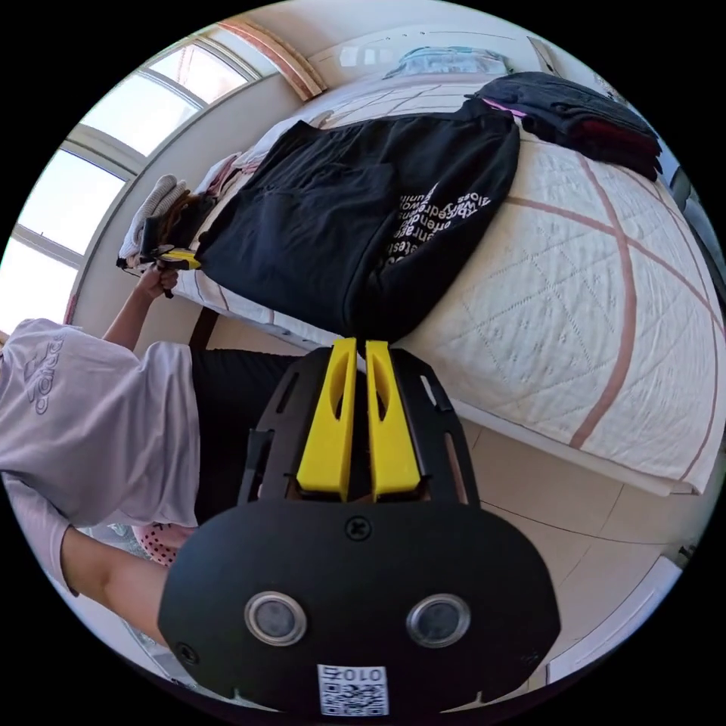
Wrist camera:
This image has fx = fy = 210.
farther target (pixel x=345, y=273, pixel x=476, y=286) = pixel x=345, y=273
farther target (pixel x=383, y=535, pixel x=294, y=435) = pixel x=294, y=435
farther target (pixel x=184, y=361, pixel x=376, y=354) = pixel x=184, y=361
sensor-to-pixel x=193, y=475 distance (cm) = 23.9
